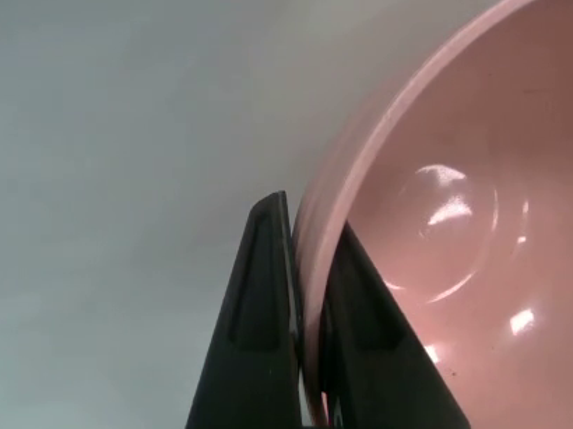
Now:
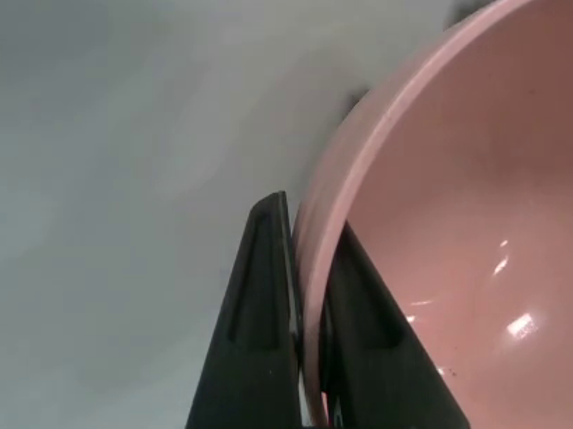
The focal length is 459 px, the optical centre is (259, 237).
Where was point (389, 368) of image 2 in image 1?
on the gripper
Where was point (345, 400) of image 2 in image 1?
on the gripper
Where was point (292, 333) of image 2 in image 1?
on the gripper
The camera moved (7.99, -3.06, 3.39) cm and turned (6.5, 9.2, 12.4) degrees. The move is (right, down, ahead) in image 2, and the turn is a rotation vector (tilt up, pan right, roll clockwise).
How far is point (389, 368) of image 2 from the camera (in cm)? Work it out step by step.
In image 1: it moves with the camera, so can't triangulate
Depth ≈ 7.4 cm
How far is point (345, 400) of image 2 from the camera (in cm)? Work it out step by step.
In image 1: it moves with the camera, so can't triangulate
Depth ≈ 7.3 cm
